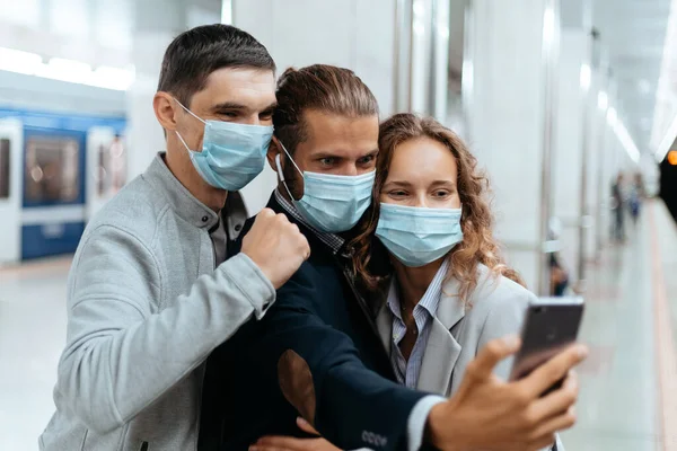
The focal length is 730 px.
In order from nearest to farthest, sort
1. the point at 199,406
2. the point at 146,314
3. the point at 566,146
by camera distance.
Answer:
the point at 146,314 < the point at 199,406 < the point at 566,146

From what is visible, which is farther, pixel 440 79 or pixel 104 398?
pixel 440 79

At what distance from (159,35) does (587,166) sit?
37.5 ft

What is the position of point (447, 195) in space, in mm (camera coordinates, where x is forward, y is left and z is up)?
(1833, -274, 75)

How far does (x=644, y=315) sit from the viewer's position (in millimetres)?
9914

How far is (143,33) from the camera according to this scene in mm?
2848

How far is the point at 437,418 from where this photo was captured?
102cm

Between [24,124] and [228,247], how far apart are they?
5034 mm

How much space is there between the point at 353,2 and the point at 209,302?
266 centimetres

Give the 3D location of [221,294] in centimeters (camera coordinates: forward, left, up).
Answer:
(121, 19, -12)

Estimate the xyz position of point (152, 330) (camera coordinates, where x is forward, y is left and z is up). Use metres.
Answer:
(1.20, 0.31, -0.17)

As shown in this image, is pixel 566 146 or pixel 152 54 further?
pixel 566 146

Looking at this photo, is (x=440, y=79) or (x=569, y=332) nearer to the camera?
(x=569, y=332)

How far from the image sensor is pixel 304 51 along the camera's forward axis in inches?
134

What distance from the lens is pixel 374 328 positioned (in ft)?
5.57

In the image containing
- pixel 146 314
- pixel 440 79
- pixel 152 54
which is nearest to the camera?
pixel 146 314

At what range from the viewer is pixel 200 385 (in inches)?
64.2

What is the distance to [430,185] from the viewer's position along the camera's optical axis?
5.90ft

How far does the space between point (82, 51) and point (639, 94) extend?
82.2ft

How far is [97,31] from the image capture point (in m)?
3.07

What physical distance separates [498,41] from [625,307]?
570 cm

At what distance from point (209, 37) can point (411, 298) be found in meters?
0.81

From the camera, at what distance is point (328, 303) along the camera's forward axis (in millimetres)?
1571
